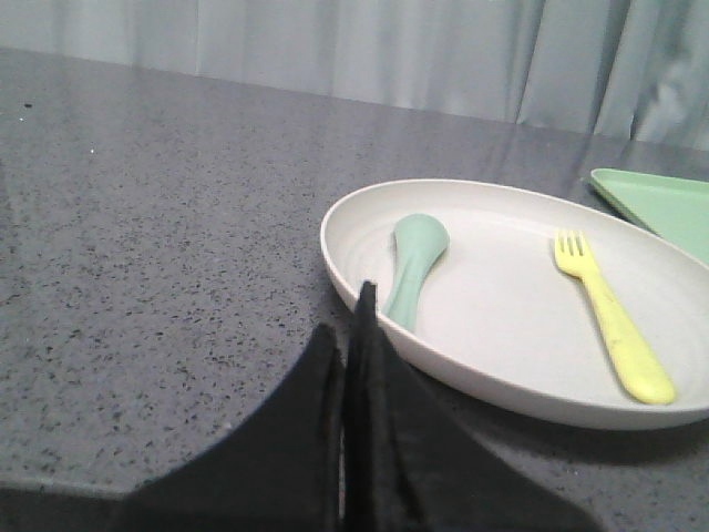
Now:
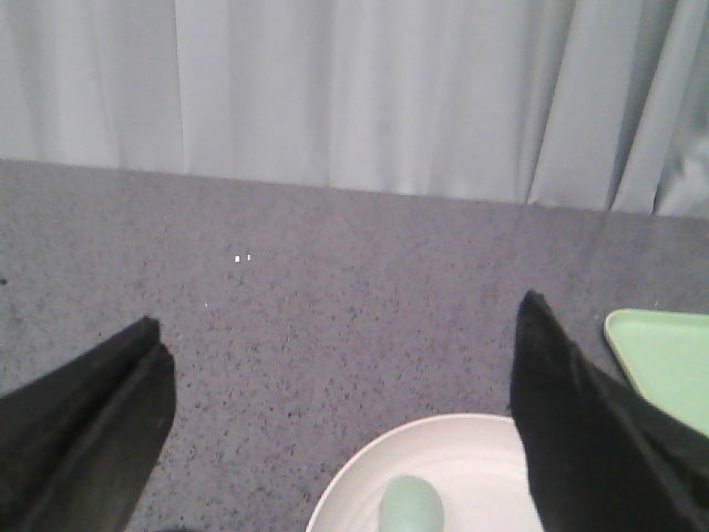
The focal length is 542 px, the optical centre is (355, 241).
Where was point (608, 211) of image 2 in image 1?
[591, 134]
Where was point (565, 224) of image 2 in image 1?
[552, 137]
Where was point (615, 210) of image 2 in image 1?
[597, 133]
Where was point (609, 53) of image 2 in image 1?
out of view
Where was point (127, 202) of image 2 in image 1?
[143, 86]
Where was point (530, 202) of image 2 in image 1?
[519, 122]
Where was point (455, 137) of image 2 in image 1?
[452, 53]
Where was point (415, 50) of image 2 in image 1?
out of view
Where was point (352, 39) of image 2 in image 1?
out of view
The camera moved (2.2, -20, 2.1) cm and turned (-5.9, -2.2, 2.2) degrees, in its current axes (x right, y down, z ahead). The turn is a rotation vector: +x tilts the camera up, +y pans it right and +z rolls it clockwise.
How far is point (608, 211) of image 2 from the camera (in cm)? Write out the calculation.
Match in image 1: (591, 134)
Lens distortion: small
Corrected for the turn = (591, 134) rotated by (5.9, 2.2, -2.2) degrees = (618, 62)
Disparity in y = 62 - 211 = -149 px
Pixels from centre = 62 - 241 = -179 px
Depth = (focal length * move down - pixels from centre * move ahead) / disparity = (542 * (-20) - (-179) * 2.1) / (-149) = (-10840 - (-375.9)) / (-149) = -10464.1 / (-149) = 70.2 cm
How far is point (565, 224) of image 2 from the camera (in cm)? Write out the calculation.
Match in image 1: (552, 137)
Lens distortion: small
Corrected for the turn = (552, 137) rotated by (5.9, 2.2, -2.2) degrees = (576, 67)
Disparity in y = 67 - 224 = -157 px
Pixels from centre = 67 - 241 = -174 px
Depth = (focal length * move down - pixels from centre * move ahead) / disparity = (542 * (-20) - (-174) * 2.1) / (-157) = (-10840 - (-365.4)) / (-157) = -10474.6 / (-157) = 66.7 cm
